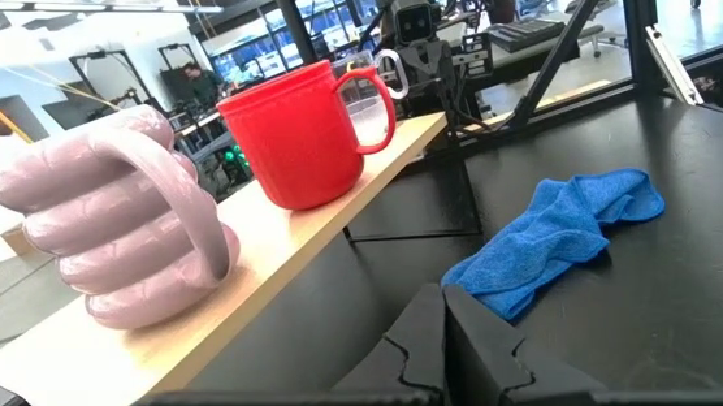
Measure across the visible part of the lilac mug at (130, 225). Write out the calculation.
True size ~ 10.0 cm
Edges: (61, 135), (192, 305)
Apparent size = sqrt((192 - 61)**2 + (305 - 135)**2) = 215 px
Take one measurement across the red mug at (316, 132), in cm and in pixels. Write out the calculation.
True size ~ 9.0 cm
Edges: (291, 71), (342, 194)
Apparent size = sqrt((342 - 291)**2 + (194 - 71)**2) = 133 px
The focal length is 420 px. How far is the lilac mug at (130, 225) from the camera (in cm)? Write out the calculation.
Distance = focal length * true size / apparent size = 420 * 10.0 / 215 = 19.5 cm
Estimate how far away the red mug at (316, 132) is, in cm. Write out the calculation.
Distance = focal length * true size / apparent size = 420 * 9.0 / 133 = 28.4 cm
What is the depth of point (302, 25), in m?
1.13
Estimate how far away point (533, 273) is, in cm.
37.9
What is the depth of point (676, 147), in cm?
50.6
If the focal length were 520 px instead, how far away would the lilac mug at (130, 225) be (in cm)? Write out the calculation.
Distance = focal length * true size / apparent size = 520 * 10.0 / 215 = 24.2 cm
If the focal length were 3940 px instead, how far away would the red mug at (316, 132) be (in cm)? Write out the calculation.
Distance = focal length * true size / apparent size = 3940 * 9.0 / 133 = 266.6 cm
